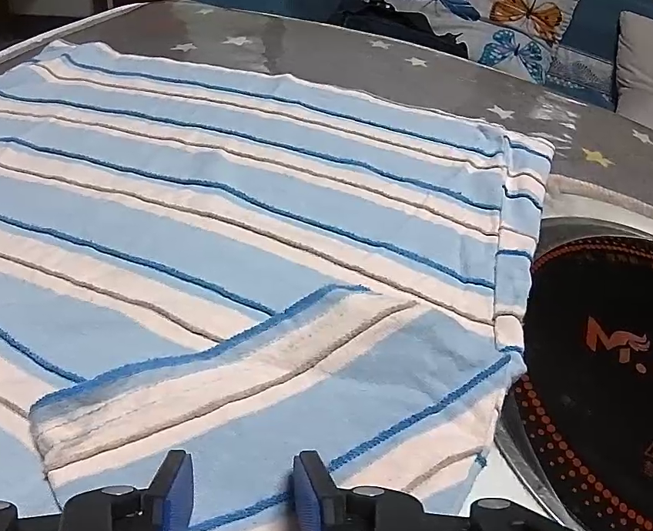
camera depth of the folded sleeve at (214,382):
18.4 centimeters
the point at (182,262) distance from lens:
23.8 centimeters
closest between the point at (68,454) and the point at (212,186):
The point at (68,454)
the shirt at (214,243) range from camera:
25.1 centimeters
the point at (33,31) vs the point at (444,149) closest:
The point at (444,149)
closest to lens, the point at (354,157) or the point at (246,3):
The point at (354,157)
